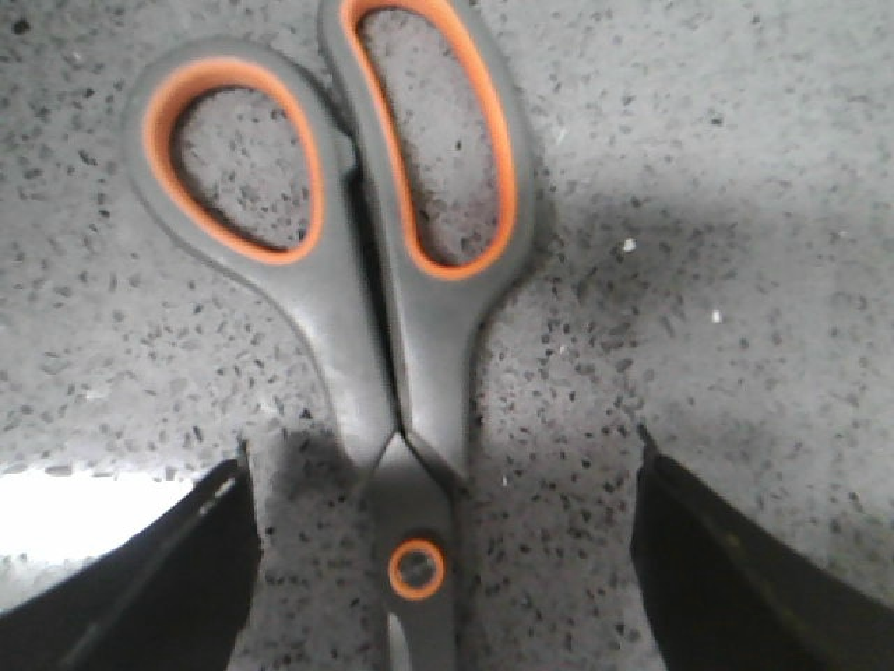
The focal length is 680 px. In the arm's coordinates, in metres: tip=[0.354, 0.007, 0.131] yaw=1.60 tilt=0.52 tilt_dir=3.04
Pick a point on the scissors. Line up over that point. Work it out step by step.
Scissors: at (405, 439)
Spot straight below the gripper: (449, 497)
Error right in the picture: about -0.009 m
Error up in the picture: about 0.011 m
Picture right, in the arm's axes = (cos(yaw), sin(yaw)) = (cos(1.60), sin(1.60)) = (-0.029, 1.000)
Picture up, in the arm's axes = (-sin(yaw), cos(yaw)) = (-1.000, -0.029)
Move = error right * picture right + error up * picture up = -0.009 * (-0.029, 1.000) + 0.011 * (-1.000, -0.029) = (-0.011, -0.009) m
Goal = tip + move = (0.354, 0.007) + (-0.011, -0.009) = (0.343, -0.002) m
Distance to move = sqrt((-0.011)^2 + (-0.009)^2) = 0.014 m
Lined up already (within 0.02 m)? 0.014 < 0.02, so yes
